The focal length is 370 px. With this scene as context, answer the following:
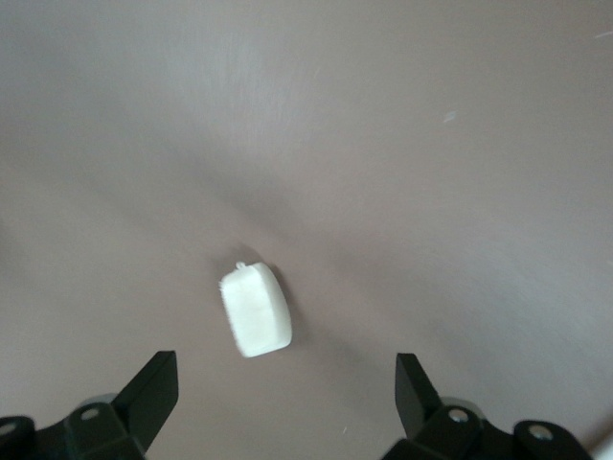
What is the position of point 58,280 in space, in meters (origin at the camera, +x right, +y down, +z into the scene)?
(-0.214, 0.039, 0.314)

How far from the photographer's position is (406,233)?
11.11 inches

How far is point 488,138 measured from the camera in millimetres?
266

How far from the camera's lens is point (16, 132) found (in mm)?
296

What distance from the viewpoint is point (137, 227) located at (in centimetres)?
30.0

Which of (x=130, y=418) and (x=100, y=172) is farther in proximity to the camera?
(x=100, y=172)

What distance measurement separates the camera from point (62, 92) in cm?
28.8

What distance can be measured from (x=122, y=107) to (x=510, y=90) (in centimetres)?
28.9

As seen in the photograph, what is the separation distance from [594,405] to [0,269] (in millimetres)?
502

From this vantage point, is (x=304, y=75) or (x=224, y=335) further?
(x=224, y=335)

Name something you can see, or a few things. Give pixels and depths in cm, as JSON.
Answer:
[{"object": "bun", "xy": [256, 310], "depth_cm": 26.0}]

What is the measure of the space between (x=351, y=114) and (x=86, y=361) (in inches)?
12.07

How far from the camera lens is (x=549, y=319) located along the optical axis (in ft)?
0.93

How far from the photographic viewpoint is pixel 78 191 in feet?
0.98

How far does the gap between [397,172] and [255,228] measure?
0.384ft

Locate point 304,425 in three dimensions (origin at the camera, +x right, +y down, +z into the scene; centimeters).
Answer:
(-0.5, 16.3, 31.5)

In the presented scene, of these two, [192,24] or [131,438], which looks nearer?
[131,438]

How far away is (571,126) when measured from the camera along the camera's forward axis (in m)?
0.26
